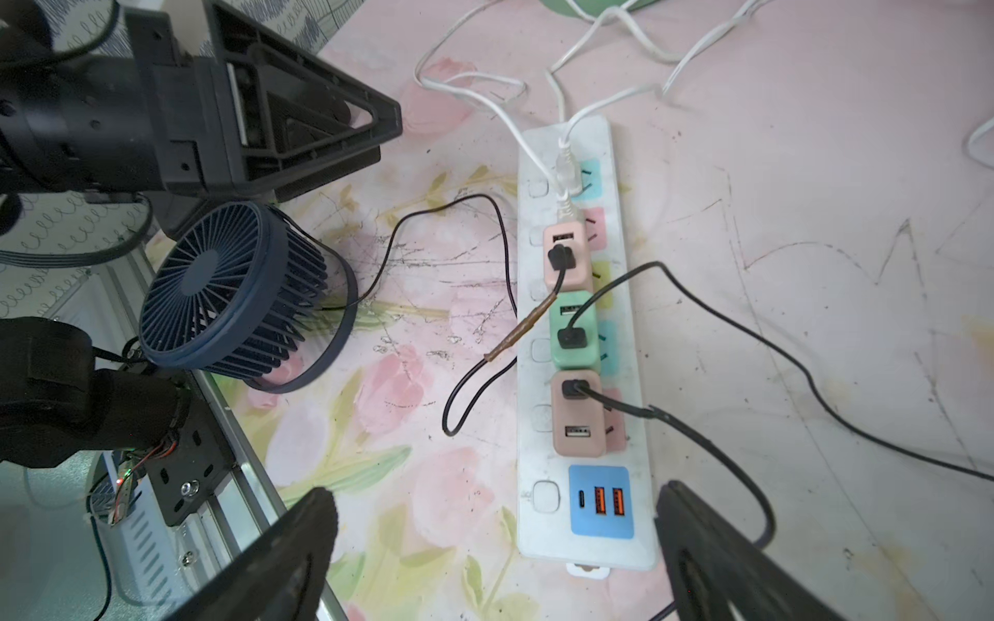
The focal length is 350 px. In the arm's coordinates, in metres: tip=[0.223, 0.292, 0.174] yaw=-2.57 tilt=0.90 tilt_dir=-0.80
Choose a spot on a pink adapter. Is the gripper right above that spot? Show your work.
Pink adapter: at (578, 278)
Where the gripper would land: (548, 487)
Error right in the picture ≈ 0.029 m
Error up in the picture ≈ 0.108 m
Picture right, in the arm's axes = (cos(yaw), sin(yaw)) = (cos(-2.57), sin(-2.57)) = (-0.841, -0.541)
Picture up, in the arm's axes = (-sin(yaw), cos(yaw)) = (0.541, -0.841)
Move = error right × picture right + error up × picture up = 0.029 × (-0.841, -0.541) + 0.108 × (0.541, -0.841) = (0.034, -0.107) m
New position = tip + move = (0.223, 0.292) + (0.034, -0.107) = (0.257, 0.185) m
Length of the move = √(0.034² + (-0.107)²) = 0.112 m
Lined up (within 0.02 m)? 0.112 ≥ 0.02, so no
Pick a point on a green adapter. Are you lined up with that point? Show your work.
Green adapter: at (576, 358)
Where the gripper would land: (548, 487)
Error right in the picture ≈ 0.024 m
Error up in the picture ≈ 0.063 m
Picture right, in the arm's axes = (cos(yaw), sin(yaw)) = (cos(-2.57), sin(-2.57)) = (-0.841, -0.541)
Picture up, in the arm's axes = (-sin(yaw), cos(yaw)) = (0.541, -0.841)
Move = error right × picture right + error up × picture up = 0.024 × (-0.841, -0.541) + 0.063 × (0.541, -0.841) = (0.014, -0.066) m
New position = tip + move = (0.223, 0.292) + (0.014, -0.066) = (0.237, 0.226) m
Length of the move = √(0.014² + (-0.066)²) = 0.067 m
Lined up (within 0.02 m)? 0.067 ≥ 0.02, so no
